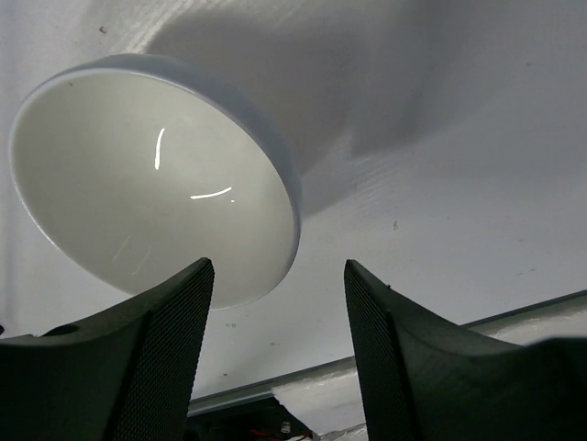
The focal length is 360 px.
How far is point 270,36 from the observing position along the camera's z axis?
0.517 feet

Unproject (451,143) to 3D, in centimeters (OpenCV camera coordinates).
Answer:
(7.9, -3.9, 17.7)

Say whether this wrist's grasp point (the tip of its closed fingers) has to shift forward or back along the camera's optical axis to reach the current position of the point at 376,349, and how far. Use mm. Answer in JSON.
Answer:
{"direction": "back", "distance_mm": 55}

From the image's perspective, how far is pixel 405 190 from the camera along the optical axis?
0.649 feet

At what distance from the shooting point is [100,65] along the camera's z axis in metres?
0.114

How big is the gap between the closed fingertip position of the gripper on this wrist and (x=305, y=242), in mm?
85

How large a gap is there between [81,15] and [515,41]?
0.626ft

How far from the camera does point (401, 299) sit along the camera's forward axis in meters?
0.100

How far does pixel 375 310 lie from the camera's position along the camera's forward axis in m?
0.095

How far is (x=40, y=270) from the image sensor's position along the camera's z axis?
29.5 cm

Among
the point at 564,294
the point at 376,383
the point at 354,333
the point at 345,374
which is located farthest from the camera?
the point at 345,374

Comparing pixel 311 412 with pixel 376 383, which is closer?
pixel 376 383

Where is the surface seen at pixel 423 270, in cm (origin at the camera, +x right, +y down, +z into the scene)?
(8.6, 3.1, 23.4)

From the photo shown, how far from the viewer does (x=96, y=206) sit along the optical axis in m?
0.172

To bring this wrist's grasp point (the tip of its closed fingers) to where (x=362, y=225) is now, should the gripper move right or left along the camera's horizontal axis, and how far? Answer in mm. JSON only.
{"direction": "right", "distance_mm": 49}

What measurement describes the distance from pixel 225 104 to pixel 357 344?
90 millimetres

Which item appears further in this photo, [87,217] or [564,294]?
[564,294]

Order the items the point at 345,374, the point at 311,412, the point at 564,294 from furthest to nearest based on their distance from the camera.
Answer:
the point at 311,412, the point at 345,374, the point at 564,294

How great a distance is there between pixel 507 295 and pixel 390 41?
18.4 cm

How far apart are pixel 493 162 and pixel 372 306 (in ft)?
0.413

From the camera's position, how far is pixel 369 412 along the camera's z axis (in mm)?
104

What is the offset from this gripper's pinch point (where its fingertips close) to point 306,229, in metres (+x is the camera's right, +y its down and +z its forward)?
(0.015, -0.014, 0.076)

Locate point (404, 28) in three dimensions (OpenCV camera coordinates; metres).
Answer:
(0.047, -0.081, 0.149)

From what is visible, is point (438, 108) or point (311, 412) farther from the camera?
point (311, 412)

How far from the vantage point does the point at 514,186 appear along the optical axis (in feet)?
0.615

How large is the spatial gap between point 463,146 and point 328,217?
0.082 meters

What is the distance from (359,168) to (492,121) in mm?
66
